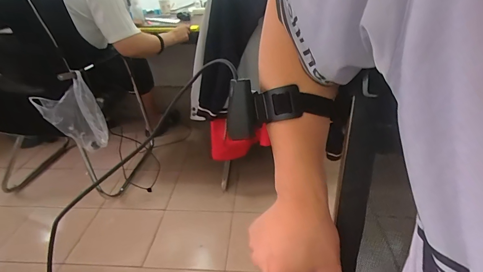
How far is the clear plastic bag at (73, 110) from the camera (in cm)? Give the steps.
Edges: (70, 86), (105, 146)
Physical size ≈ 26.8 cm
Size in pixels = √((105 - 70)² + (146 - 86)²) = 69 px
Focal length ≈ 320 px
Distance = focal length × physical size / size in pixels = 320 × 26.8 / 69 = 124.3 cm
